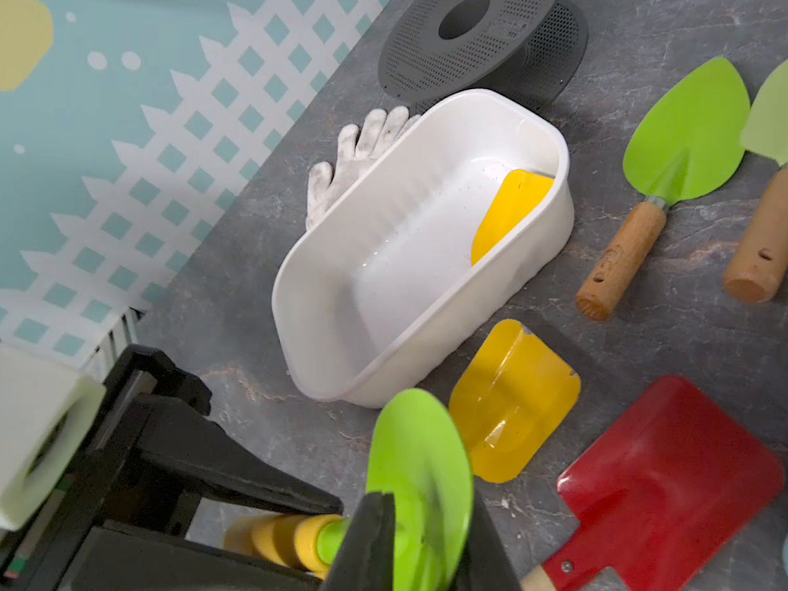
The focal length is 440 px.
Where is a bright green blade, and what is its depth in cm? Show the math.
Location: (682, 158)
Edge pixels: (659, 100), (731, 176)
Apparent span = sqrt((731 - 659)**2 + (176 - 100)**2) = 105 px
Physical span ~ 7.5 cm
Distance = focal length * physical span / apparent span = 440 * 7.5 / 105 = 31.4 cm
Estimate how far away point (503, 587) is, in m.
0.068
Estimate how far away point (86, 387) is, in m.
0.127
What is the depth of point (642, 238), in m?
0.272
